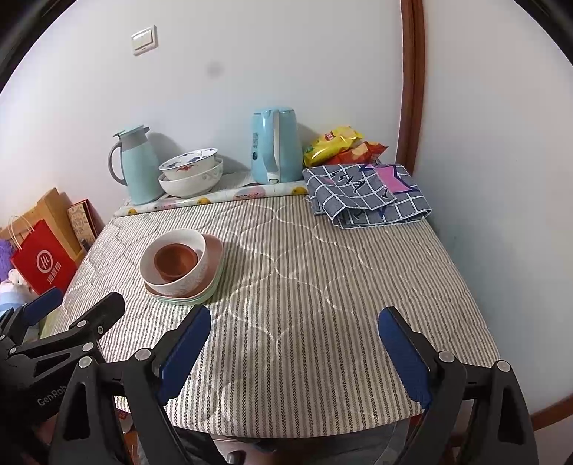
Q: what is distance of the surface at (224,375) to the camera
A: Approx. 9.9 inches.
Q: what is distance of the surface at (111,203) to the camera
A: Approx. 29.5 inches.
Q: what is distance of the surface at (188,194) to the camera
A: Approx. 22.2 inches.
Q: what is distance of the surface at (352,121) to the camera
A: Approx. 25.4 inches.
